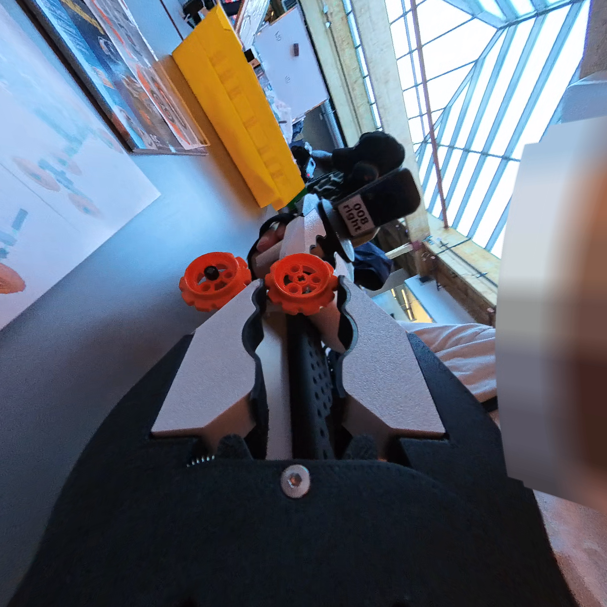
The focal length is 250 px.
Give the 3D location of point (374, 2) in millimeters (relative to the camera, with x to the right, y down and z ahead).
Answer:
(1255, -5297, 4484)

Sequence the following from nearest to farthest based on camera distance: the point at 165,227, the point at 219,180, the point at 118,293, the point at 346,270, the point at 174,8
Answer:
the point at 118,293, the point at 165,227, the point at 346,270, the point at 219,180, the point at 174,8

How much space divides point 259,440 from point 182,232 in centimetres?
17.8

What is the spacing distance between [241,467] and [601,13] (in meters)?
3.10

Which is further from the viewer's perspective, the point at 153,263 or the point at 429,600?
the point at 153,263

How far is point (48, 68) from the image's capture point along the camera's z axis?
15.2 centimetres

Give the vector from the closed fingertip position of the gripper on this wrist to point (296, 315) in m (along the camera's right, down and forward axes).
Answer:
(-0.010, 0.033, 0.230)

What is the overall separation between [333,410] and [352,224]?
0.766 feet

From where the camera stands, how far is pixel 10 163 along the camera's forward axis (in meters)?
0.11

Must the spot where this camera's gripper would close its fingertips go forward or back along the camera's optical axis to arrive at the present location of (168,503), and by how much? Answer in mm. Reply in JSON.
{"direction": "back", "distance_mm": 106}

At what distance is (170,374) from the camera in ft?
0.26

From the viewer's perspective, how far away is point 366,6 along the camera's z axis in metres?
4.50

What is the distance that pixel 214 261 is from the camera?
5.97 inches

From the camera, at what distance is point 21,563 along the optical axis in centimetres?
6.9

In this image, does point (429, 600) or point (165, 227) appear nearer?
point (429, 600)

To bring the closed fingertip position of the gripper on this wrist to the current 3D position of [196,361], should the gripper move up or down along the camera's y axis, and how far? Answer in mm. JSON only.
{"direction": "down", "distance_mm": 33}

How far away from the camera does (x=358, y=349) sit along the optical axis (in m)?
0.09

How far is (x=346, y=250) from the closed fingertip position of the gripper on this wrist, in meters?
0.13

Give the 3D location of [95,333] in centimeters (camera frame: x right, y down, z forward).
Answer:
(-9.3, 1.3, 11.3)

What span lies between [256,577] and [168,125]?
1.174 ft

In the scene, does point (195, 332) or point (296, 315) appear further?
point (296, 315)

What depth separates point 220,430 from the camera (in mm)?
65

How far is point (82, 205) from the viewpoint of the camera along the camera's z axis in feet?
0.44

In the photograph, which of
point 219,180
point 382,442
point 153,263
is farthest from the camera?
point 219,180

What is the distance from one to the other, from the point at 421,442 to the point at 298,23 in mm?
4182

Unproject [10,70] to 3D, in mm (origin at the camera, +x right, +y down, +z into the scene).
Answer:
(-147, -117, 128)

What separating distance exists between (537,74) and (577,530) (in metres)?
6.91
